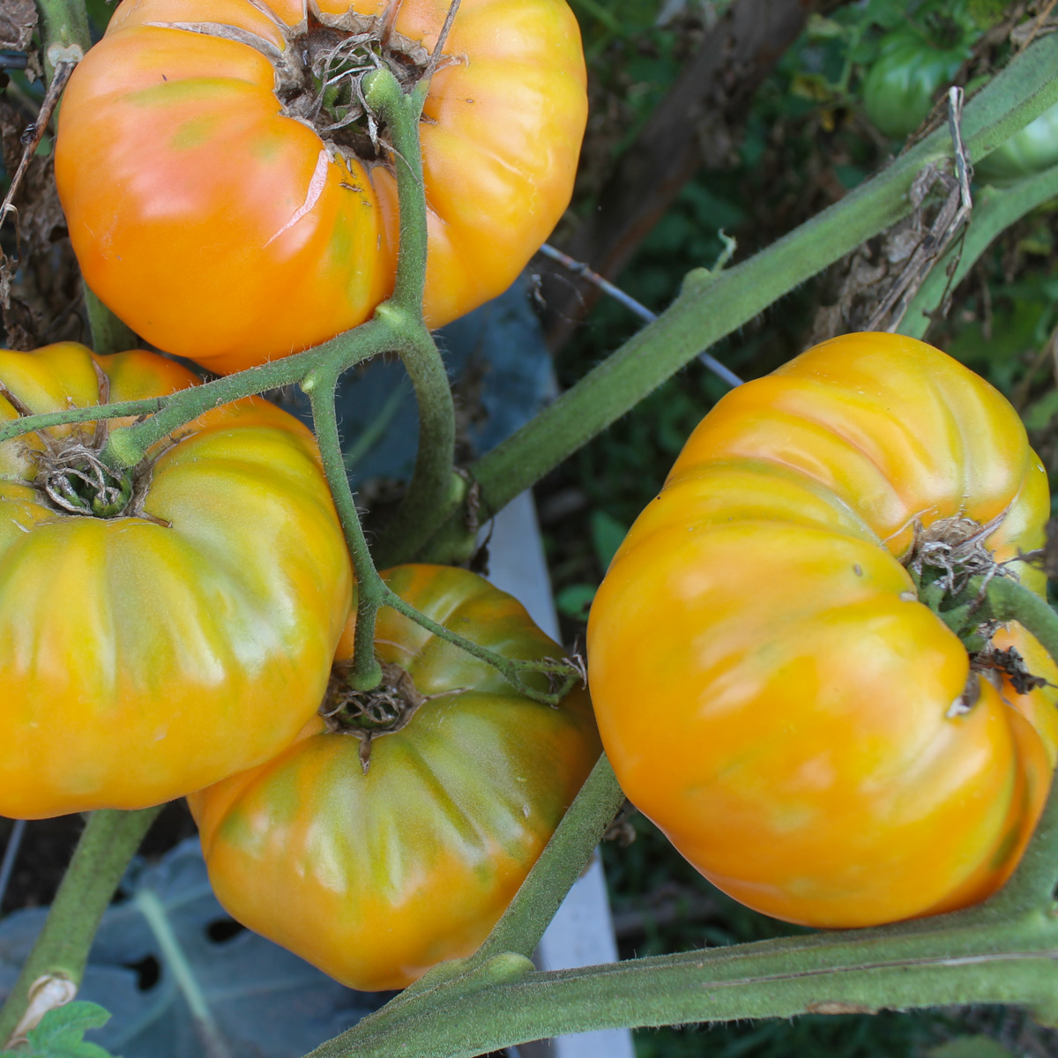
**From the camera's viewpoint, is pixel (205, 141) closer in than the withered plant debris at pixel (905, 249)?
A. Yes B. No**
A.

**From the camera's viewpoint, is the dried tomato calyx at pixel (371, 705) closer in than pixel (590, 402)?
A. No B. Yes**
B.

**From the camera's viewpoint, is pixel (10, 644) closer in than the ribbed tomato at pixel (411, 800)?
A. No B. Yes**
B.

**distance camera pixel (238, 36)
A. 34.4 cm B. 18.2 cm**
A.

**Not the pixel distance, the real one: how far is the withered plant debris at pixel (905, 249) from the ribbed tomato at pixel (411, 800)?
A. 20.3 cm B. 11.4 cm**
A.

**I'd like to know the distance between pixel (238, 36) and the dried tomato calyx at pixel (371, 705).
A. 15.7 cm B. 23.0 cm**
A.

**Distance of pixel (10, 644) relative to pixel (205, 141)?
A. 17.8 cm B. 11.5 cm C. 43.1 cm D. 27.7 cm**
B.

